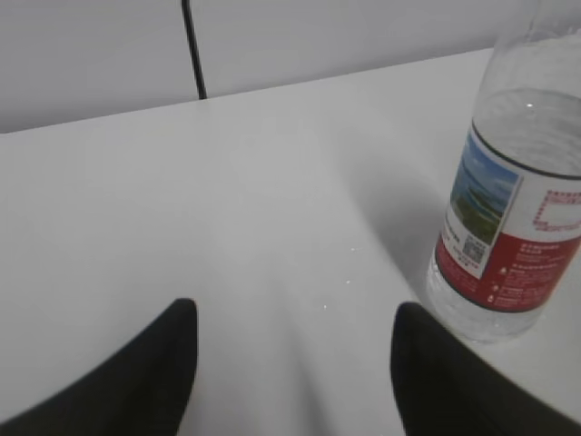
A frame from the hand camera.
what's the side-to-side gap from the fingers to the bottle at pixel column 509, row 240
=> 4 inches to the right.
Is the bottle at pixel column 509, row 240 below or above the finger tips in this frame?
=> Above.
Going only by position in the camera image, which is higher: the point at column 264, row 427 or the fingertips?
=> The fingertips.
